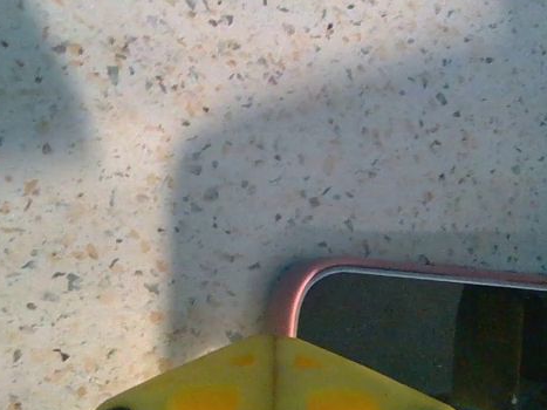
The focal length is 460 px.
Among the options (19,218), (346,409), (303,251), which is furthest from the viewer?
(303,251)

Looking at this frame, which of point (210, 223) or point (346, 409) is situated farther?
point (210, 223)

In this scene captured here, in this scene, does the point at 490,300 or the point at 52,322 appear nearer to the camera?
the point at 52,322

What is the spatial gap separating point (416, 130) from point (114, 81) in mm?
89

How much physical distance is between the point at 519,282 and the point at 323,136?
7.3 centimetres

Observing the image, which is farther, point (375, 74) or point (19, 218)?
point (375, 74)

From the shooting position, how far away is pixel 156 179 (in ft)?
0.348

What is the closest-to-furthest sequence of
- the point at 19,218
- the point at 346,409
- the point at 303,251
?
the point at 346,409, the point at 19,218, the point at 303,251

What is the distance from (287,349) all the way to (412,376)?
0.190ft

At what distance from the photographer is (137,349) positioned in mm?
102

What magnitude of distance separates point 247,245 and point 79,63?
2.27 inches

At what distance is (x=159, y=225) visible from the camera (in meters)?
0.106

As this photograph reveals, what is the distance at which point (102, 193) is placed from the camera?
0.331 feet

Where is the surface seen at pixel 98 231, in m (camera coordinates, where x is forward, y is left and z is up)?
(0.100, 0.039, -0.006)

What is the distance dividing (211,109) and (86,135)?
1.19 inches

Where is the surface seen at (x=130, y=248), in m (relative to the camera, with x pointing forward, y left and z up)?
(0.103, 0.032, -0.010)

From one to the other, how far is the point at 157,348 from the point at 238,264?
0.089 feet

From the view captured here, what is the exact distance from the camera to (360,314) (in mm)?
115

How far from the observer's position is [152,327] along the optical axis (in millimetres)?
104

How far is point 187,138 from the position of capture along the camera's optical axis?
0.110m

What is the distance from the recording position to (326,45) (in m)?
0.128

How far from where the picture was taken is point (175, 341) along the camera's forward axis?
0.348 ft

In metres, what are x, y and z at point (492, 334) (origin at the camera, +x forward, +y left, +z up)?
(0.132, -0.063, -0.037)
